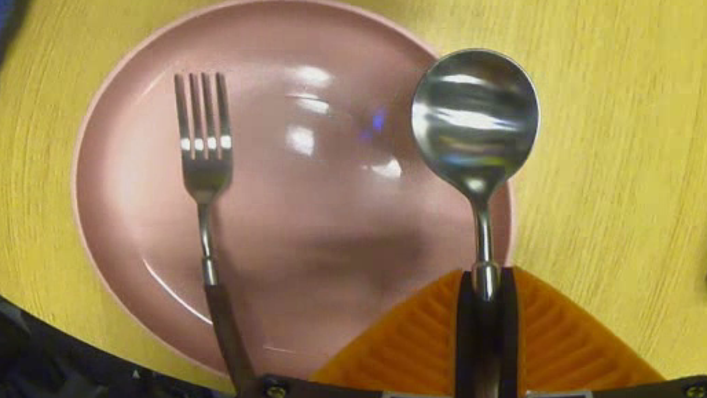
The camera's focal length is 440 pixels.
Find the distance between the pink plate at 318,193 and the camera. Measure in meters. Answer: 0.217 meters from the camera.
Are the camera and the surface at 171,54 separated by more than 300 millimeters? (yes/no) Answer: no
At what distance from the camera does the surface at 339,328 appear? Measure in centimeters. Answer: I'd say 23.0 centimeters.
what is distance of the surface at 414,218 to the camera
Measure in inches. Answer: Its depth is about 8.6 inches.
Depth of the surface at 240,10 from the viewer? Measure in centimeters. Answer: About 17.7 centimeters from the camera.
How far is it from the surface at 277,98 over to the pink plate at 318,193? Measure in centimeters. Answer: roughly 5.5 centimeters
